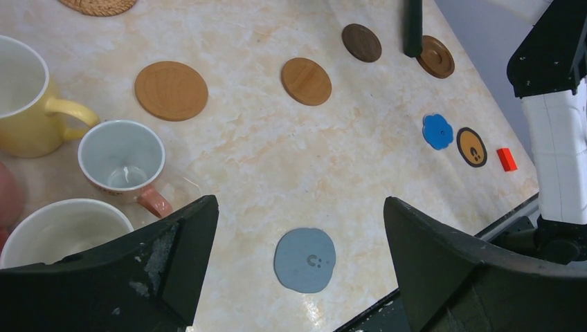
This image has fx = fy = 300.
<question>To turn away from the pink handle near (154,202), should the wrist camera pan left or right?</question>
<answer>right</answer>
<question>Hauling the pink handle over to the yellow cup near (35,131), which side of the pink handle is the trailing side, left or right?</question>
<answer>right</answer>
<question>Rejecting the object shown higher in the frame, which of the pink handle or the yellow cup near (35,131) would be chosen?</question>
<answer>the pink handle</answer>
<question>Would cropping away the left half of this picture keep the pink-handled cup near (121,151) in view?</question>
<answer>no</answer>
<question>If an object at the centre and the yellow cup near (35,131) were listed from left to right, would the yellow cup near (35,131) be listed before or after the centre object?</question>
<answer>before</answer>
